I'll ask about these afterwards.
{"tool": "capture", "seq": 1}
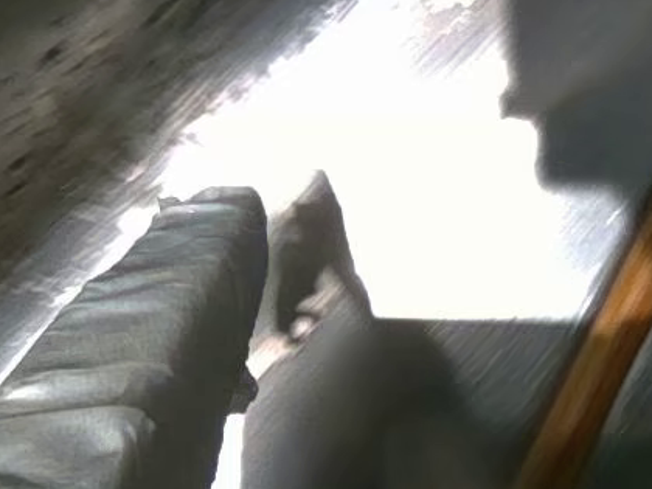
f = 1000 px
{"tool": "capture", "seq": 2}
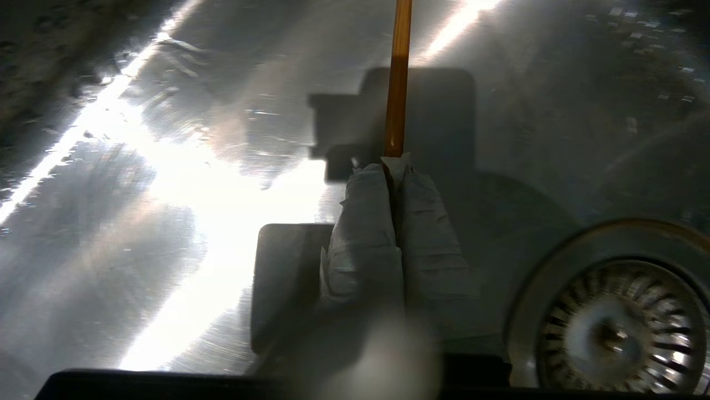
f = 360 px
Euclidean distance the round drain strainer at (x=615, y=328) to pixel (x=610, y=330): 0.003 m
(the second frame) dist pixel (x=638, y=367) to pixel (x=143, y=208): 0.224 m
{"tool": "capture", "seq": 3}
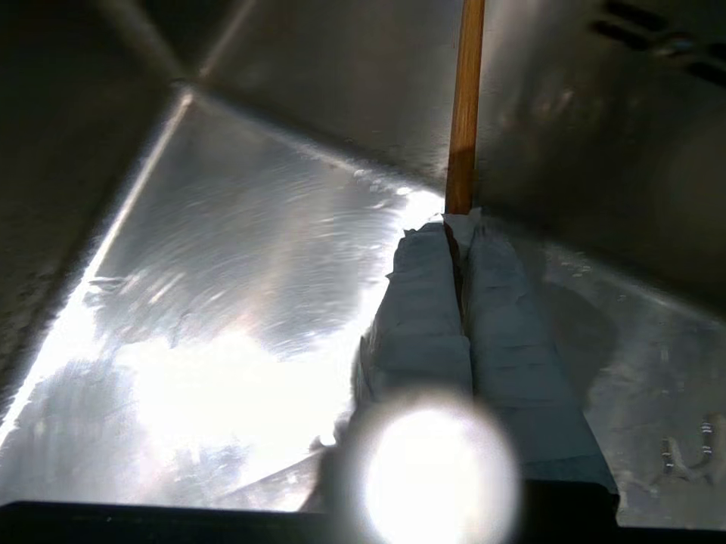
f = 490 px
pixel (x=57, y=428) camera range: 0.303 m
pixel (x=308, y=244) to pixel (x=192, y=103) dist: 0.121 m
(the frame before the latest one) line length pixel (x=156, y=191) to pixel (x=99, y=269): 0.041 m
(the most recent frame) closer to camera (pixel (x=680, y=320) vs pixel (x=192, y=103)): Pixel (x=680, y=320)
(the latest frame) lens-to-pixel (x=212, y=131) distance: 0.323 m
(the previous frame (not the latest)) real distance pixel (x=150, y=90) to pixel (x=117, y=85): 0.015 m
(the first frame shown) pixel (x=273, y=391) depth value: 0.159 m
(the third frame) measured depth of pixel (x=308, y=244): 0.309 m
